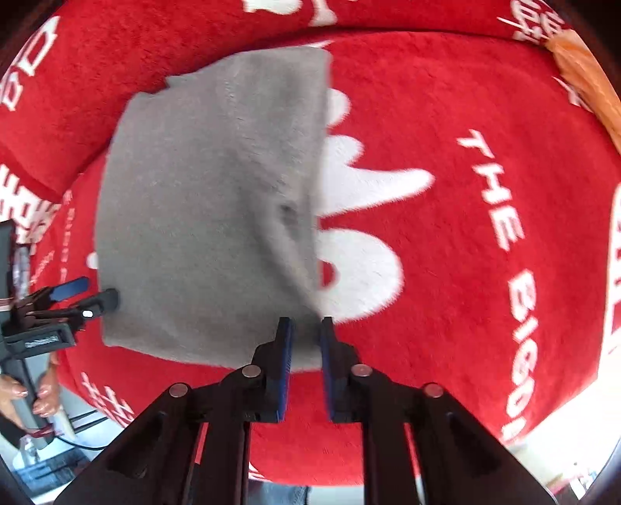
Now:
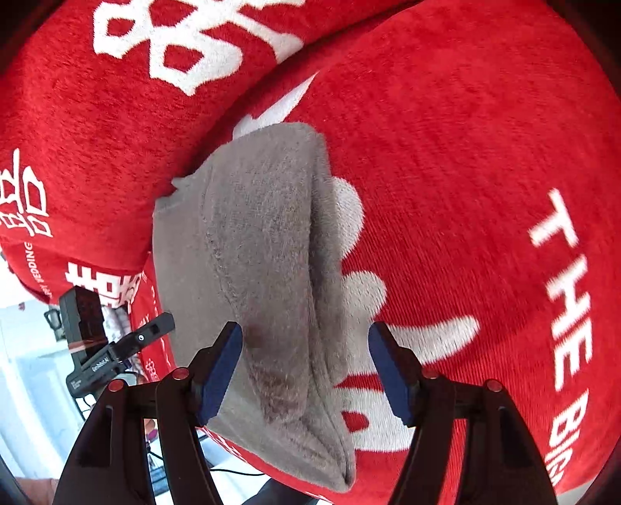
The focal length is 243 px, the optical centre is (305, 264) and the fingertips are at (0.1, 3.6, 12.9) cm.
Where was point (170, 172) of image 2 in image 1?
[178, 67]
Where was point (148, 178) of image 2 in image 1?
[157, 63]
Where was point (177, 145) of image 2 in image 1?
[208, 44]
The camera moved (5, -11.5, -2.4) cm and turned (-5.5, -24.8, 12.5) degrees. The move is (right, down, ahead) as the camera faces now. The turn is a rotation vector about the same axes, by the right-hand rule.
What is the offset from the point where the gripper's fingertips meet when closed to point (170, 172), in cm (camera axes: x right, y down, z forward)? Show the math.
In image 1: (178, 67)
Lens distortion: too large to triangulate
Estimated depth ≈ 24.8 cm
Right of the camera ≈ -16.5 cm
Down from the camera ≈ -11.3 cm
Offset = (right, down, depth) − fingertips = (-16.5, -11.3, 24.8) − (0.1, 3.6, 12.9) = (-16.6, -14.9, 11.9) cm
Between the fingers? no
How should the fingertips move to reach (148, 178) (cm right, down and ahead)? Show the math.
In image 1: (157, 63)
Lens distortion: too large to triangulate
Estimated depth ≈ 24.2 cm
Right of the camera ≈ -19.6 cm
Down from the camera ≈ -10.8 cm
Offset = (right, down, depth) − fingertips = (-19.6, -10.8, 24.2) − (0.1, 3.6, 12.9) = (-19.7, -14.4, 11.3) cm
Between the fingers? no
